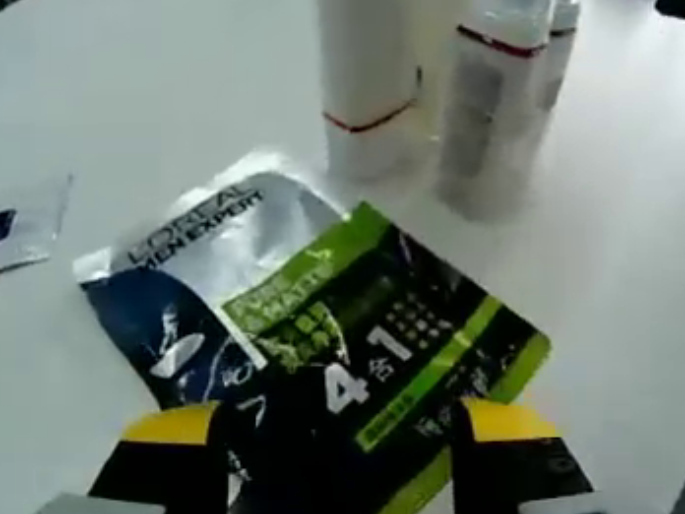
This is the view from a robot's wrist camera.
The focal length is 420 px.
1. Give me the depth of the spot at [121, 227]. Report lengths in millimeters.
178mm
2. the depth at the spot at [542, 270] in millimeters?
161mm
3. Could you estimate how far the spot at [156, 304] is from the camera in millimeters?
148mm
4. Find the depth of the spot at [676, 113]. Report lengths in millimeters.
245mm
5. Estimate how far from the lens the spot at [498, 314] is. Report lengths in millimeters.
145mm
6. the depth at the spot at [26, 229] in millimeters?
178mm
